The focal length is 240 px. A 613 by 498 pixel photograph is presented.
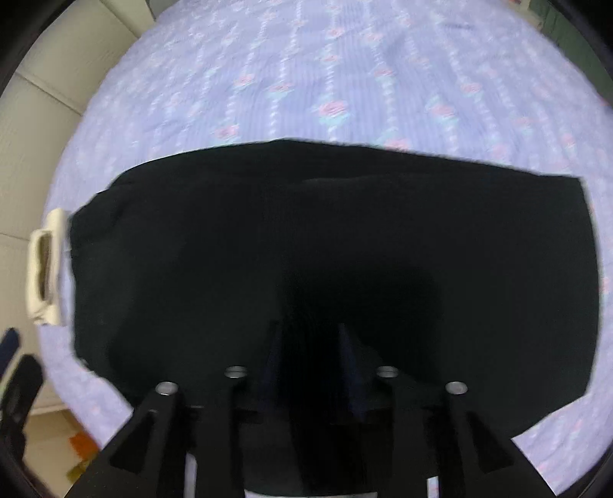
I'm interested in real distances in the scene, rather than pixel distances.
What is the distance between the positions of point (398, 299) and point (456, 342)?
4.6 centimetres

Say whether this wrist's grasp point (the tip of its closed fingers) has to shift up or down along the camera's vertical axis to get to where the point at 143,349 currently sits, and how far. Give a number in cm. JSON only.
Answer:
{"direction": "down", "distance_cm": 3.4}

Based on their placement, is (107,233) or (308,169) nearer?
(308,169)

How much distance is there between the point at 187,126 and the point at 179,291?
0.558ft

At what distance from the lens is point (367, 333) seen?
124 millimetres

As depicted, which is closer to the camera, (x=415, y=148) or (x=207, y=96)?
(x=415, y=148)

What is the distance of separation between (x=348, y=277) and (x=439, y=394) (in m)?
0.08

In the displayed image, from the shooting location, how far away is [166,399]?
2.43 inches

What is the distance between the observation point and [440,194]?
0.434 feet

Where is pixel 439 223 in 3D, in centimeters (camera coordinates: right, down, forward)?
(7.9, -2.5, 12.9)

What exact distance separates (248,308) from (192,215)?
8.6 centimetres

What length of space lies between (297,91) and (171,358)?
242 millimetres

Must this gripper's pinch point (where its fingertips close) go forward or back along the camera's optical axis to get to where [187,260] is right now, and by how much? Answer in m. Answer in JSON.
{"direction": "forward", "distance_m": 0.028}

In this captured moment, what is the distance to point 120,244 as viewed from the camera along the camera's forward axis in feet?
0.59

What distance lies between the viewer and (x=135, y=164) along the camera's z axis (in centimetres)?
20.8

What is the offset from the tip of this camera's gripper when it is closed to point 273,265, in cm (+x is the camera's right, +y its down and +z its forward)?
(-2.3, -3.6, 1.4)

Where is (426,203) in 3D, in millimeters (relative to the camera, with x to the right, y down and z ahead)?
(73, -38, 133)

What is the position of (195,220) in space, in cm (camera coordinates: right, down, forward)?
(-8.6, -3.3, 16.3)

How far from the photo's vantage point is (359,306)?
0.422 ft

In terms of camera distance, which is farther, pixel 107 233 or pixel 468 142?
pixel 107 233

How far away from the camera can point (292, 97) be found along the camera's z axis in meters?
0.17

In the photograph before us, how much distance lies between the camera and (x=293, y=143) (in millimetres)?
160

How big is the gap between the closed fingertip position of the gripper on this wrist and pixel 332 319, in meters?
0.01

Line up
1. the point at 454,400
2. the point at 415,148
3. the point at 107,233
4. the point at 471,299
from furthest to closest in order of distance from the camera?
1. the point at 107,233
2. the point at 415,148
3. the point at 471,299
4. the point at 454,400

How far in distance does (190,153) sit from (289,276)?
0.492 ft

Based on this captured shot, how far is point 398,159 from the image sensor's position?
144 mm

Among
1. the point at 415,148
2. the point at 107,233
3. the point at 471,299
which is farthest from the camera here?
the point at 107,233
